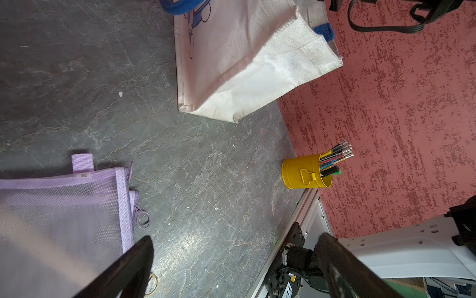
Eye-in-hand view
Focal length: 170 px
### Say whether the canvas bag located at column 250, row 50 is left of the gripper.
No

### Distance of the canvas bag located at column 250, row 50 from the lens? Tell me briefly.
Roughly 8 in from the viewpoint.

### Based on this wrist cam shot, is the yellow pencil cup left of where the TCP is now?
No

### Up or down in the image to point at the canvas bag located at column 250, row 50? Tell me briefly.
Up, toward the canvas bag located at column 250, row 50.

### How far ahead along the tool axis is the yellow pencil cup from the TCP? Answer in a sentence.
It's 13 in.

